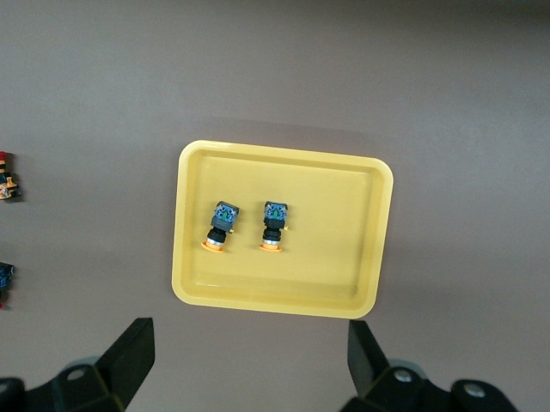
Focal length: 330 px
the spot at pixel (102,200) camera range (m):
0.547
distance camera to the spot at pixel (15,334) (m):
0.576
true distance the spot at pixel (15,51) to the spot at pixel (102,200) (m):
0.262
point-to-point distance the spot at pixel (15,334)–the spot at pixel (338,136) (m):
0.651
